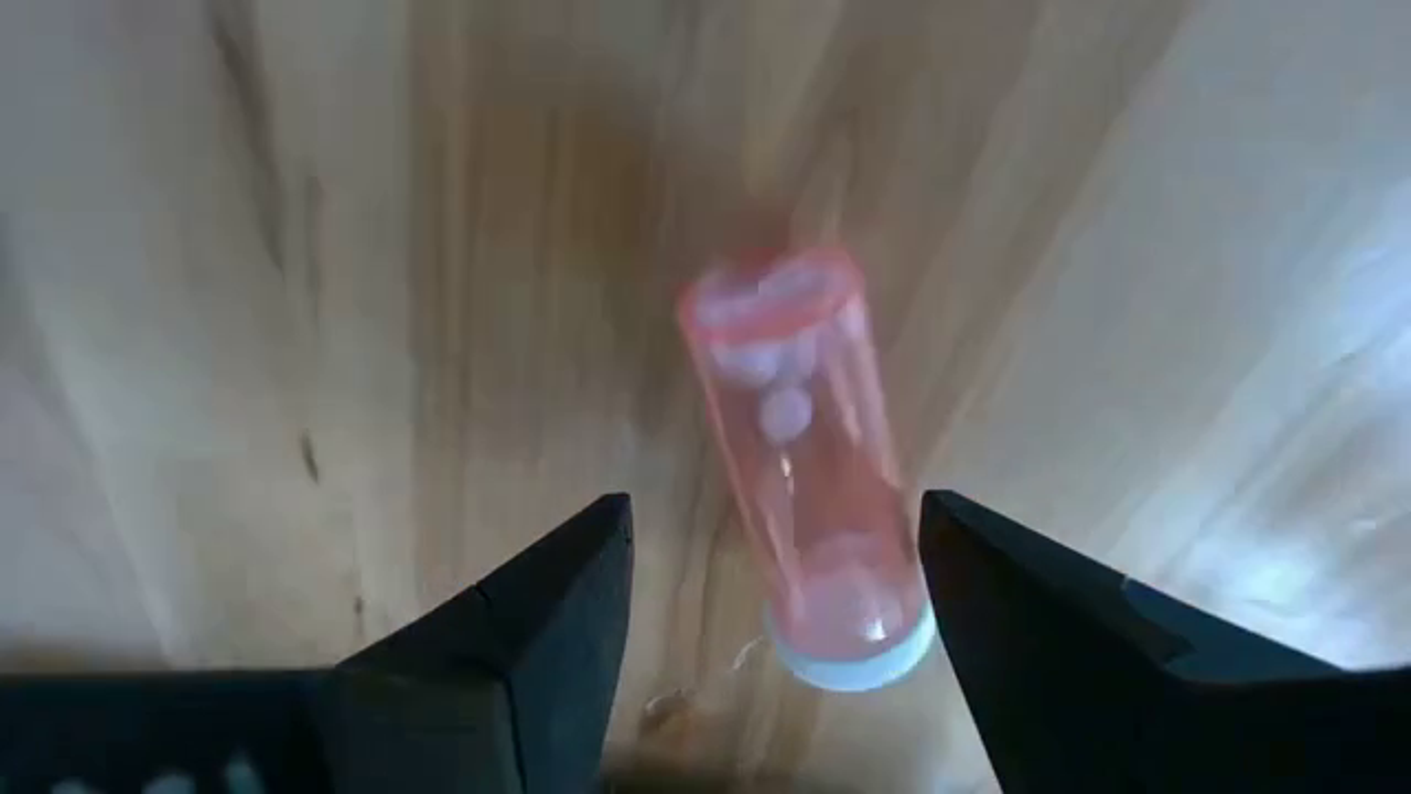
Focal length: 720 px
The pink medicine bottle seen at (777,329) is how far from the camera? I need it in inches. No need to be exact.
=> approximately 4 in
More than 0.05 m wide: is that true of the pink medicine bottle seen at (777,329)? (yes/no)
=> no
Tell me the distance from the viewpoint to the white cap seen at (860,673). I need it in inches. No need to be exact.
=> approximately 5 in
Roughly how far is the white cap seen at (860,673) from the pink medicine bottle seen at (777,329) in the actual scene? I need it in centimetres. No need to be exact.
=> approximately 6 cm
